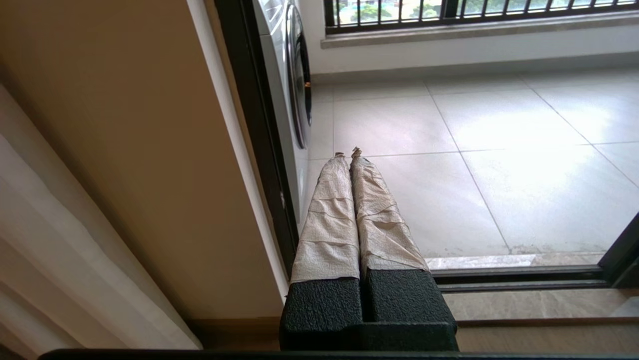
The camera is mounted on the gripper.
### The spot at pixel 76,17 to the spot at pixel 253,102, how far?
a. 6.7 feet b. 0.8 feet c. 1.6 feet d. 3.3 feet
b.

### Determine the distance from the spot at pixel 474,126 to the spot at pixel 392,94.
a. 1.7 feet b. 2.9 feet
a.

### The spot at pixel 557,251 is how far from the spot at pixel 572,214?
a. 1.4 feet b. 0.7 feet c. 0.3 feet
b.

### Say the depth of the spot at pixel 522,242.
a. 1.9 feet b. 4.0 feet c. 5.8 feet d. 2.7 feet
b.

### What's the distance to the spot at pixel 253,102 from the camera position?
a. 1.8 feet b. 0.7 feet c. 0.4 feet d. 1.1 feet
a.

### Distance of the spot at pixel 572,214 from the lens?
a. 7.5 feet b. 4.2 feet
b.

